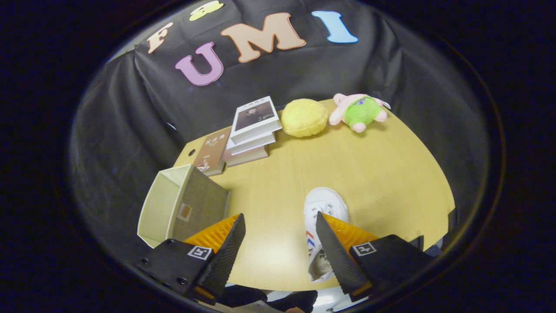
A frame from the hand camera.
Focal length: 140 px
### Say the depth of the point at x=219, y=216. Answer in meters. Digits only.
0.349

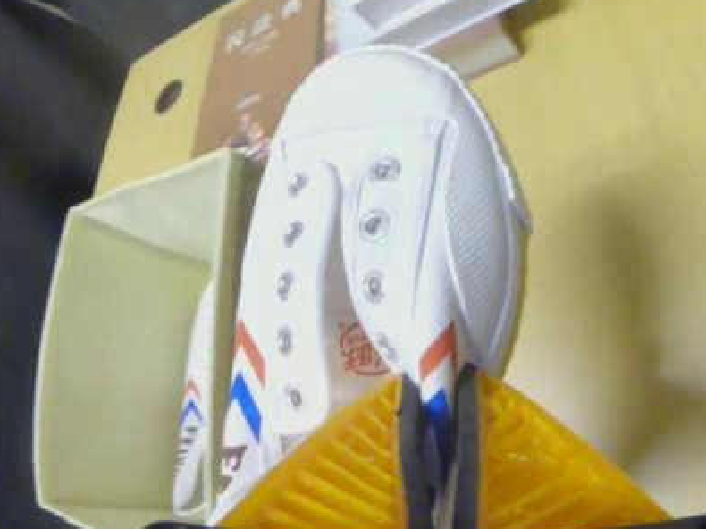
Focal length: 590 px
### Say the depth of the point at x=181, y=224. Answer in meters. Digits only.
0.440

